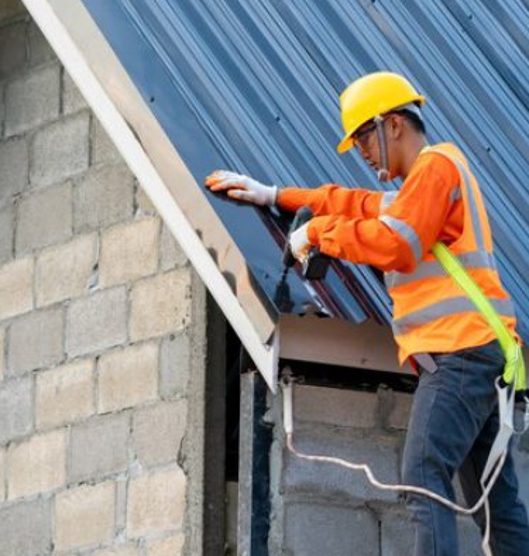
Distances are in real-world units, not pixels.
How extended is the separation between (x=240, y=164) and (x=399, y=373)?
97 cm

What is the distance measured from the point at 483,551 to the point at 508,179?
1912 mm

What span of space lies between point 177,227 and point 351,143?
0.74 m

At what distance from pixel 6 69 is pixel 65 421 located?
210 cm

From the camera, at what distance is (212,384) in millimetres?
13786

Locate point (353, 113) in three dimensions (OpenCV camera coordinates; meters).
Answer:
(0.31, -0.57, 12.57)

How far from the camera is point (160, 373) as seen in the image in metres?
14.3

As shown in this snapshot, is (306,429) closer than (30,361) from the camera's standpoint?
Yes

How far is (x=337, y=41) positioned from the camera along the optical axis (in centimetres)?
1493

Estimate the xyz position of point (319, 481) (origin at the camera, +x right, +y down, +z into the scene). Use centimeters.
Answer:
(19, 72, 1282)

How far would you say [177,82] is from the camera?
13.5m

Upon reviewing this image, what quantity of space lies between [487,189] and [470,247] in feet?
5.91

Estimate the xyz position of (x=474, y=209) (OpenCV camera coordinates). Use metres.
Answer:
(0.71, -0.23, 12.25)

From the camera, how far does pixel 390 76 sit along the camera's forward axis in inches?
496

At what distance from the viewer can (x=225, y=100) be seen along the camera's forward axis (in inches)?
537

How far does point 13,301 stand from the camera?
1586cm

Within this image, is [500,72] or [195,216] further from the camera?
[500,72]

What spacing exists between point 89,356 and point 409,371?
2579mm

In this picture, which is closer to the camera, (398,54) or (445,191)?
(445,191)

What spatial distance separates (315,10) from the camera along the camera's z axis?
15199 millimetres

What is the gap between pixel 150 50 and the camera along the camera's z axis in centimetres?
1371
